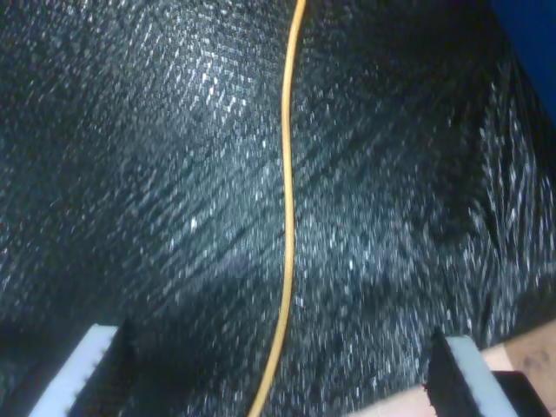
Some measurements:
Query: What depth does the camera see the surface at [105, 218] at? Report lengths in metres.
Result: around 0.387 metres
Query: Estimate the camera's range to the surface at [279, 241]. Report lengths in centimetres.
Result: around 38.3 centimetres
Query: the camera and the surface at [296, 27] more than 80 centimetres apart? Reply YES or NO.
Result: NO
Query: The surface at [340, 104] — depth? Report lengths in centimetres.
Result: around 40.2 centimetres
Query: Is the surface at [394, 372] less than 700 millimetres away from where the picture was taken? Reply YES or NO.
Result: YES
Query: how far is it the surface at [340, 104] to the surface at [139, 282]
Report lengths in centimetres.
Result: around 19.8 centimetres
